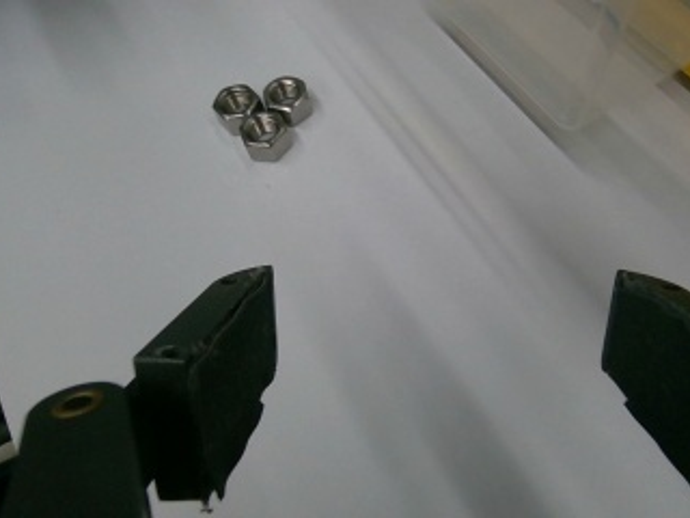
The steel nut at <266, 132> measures 2.3cm across.
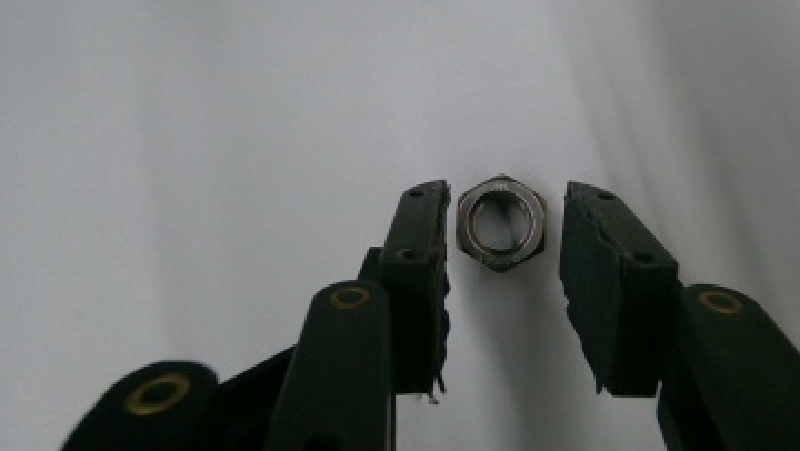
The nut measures 1.7cm across.
